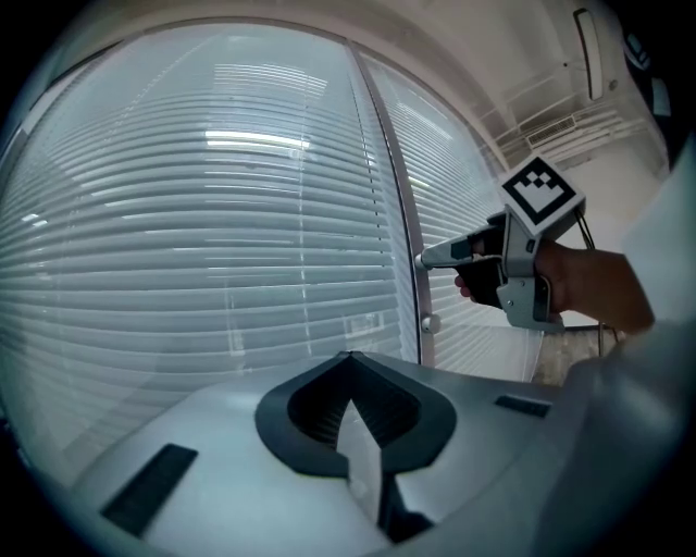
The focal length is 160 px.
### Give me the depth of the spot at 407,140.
The camera is 299 millimetres from the spot at 407,140.

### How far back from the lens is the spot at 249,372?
Roughly 136 millimetres from the viewpoint.

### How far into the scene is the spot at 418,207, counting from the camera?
274 millimetres from the camera.

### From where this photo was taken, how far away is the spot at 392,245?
Estimated at 231 millimetres.

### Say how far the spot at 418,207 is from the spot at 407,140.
Somewhere around 185 millimetres.

